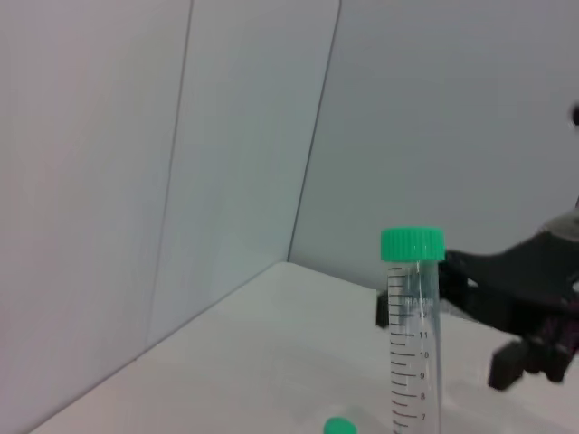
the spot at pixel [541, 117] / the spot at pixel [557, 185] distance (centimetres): 9.5
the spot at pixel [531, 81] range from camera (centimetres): 73.7
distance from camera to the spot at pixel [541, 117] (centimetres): 74.1
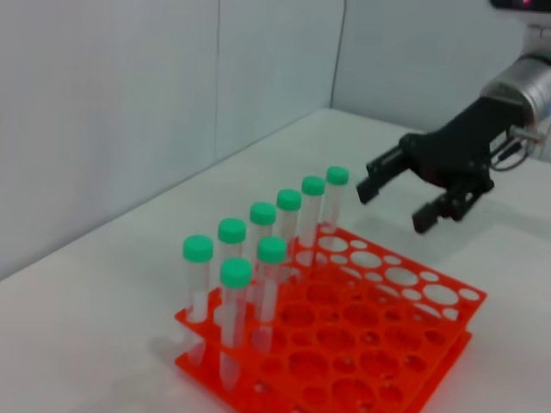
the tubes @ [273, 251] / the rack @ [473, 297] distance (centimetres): 21.3
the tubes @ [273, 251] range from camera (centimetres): 36.4
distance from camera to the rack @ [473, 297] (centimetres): 46.9
